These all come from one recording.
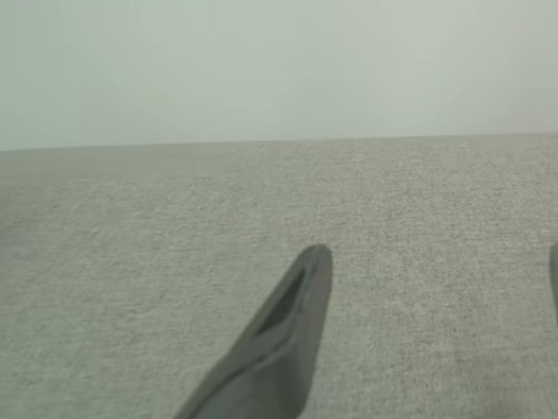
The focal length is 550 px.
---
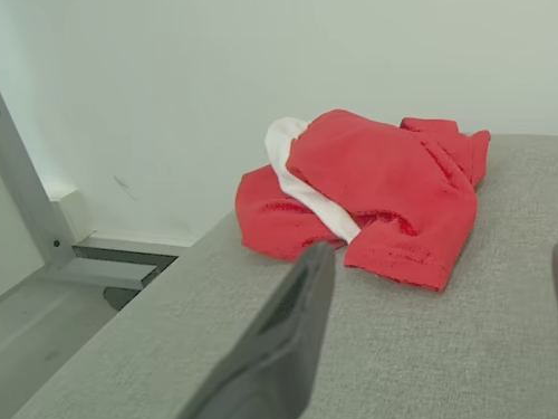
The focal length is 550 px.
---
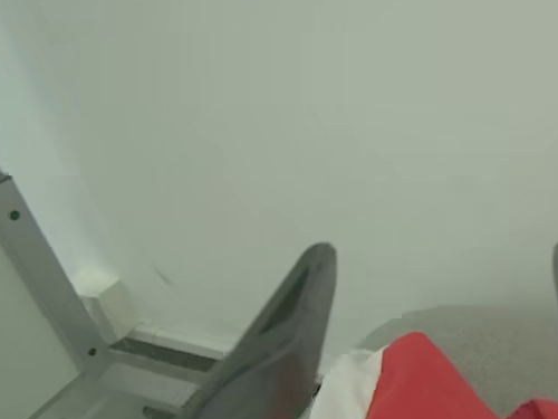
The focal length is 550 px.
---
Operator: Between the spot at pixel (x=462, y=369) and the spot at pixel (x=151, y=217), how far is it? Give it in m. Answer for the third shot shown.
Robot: 0.530
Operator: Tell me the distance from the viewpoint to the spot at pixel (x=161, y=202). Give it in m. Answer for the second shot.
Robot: 0.982
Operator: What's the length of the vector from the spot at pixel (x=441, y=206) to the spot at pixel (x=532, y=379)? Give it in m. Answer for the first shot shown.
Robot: 0.100
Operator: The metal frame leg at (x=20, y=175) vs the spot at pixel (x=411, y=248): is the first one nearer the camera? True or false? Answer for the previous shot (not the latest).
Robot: False.
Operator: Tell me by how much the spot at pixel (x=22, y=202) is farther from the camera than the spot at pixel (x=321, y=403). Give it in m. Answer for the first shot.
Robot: 0.134
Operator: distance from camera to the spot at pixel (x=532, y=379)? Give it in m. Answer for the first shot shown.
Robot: 0.132
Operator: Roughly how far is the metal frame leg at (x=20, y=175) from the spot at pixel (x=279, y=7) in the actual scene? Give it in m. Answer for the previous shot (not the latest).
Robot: 0.483
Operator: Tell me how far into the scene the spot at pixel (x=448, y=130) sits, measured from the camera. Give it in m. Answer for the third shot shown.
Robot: 0.483
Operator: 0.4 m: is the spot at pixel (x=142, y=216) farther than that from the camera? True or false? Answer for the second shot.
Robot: True.
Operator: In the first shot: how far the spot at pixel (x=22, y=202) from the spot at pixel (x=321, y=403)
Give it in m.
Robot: 0.187
